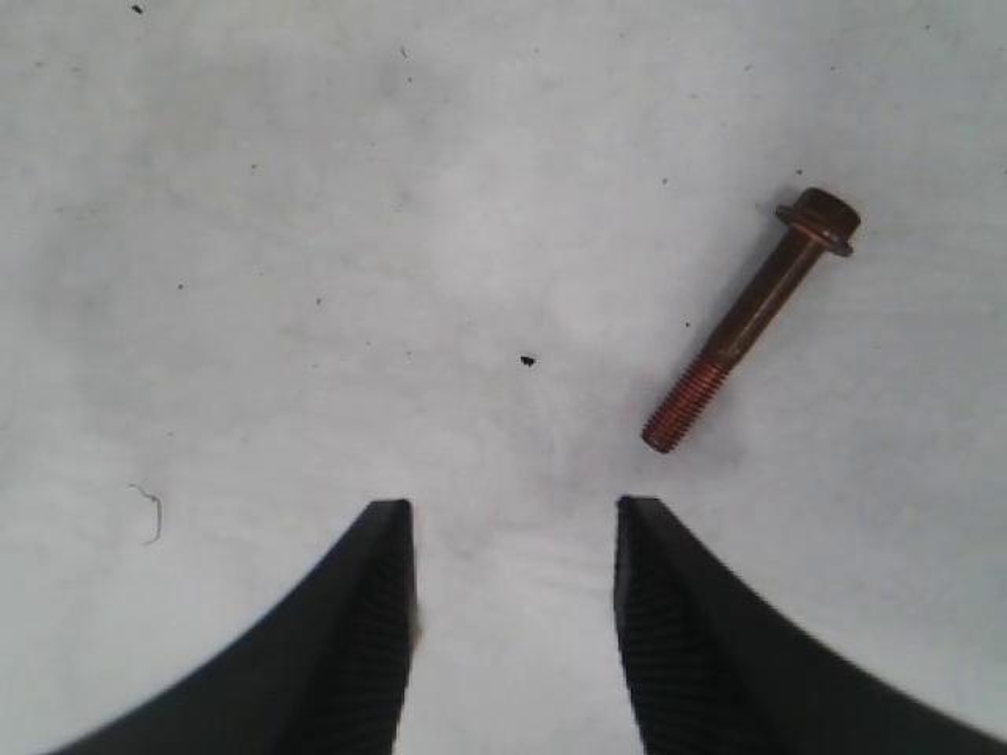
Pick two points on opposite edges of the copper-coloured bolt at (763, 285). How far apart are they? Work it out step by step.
Physical span ≈ 6.3 cm
Edges: (665, 394), (841, 201)
Apparent span = sqrt((841 - 665)^2 + (394 - 201)^2) = 261 px
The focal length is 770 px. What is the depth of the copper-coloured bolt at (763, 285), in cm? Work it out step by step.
Distance = focal length * physical span / apparent span = 770 * 6.3 / 261 = 18.6 cm
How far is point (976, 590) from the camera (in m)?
0.194
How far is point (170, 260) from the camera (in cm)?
23.0
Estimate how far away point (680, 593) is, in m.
0.087
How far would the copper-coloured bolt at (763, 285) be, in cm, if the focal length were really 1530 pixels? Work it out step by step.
Distance = focal length * physical span / apparent span = 1530 * 6.3 / 261 = 36.9 cm
